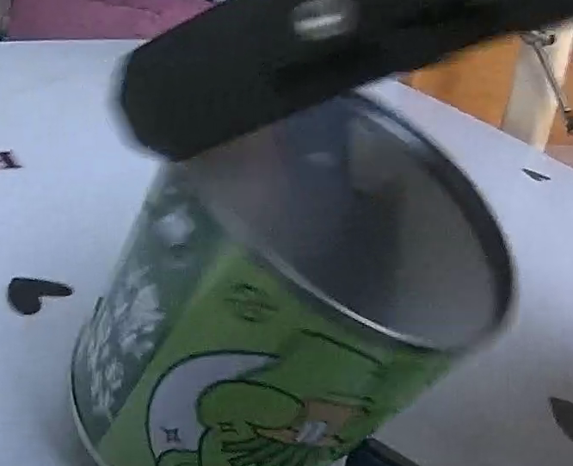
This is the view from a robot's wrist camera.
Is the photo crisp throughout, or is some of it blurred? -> Some of it is blurred.
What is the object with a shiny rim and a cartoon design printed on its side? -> It is an open, round tin or cup.
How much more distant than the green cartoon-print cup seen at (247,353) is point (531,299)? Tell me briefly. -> Close to 201 millimeters.
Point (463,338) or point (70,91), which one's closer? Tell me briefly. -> Point (463,338) is nearer the lens.
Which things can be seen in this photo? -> A green cartoon-print tin, a dark gripper finger or bar, and a white surface with dark heart shapes are in view.
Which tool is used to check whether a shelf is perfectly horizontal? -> A spirit level is used to check that a shelf is horizontal.
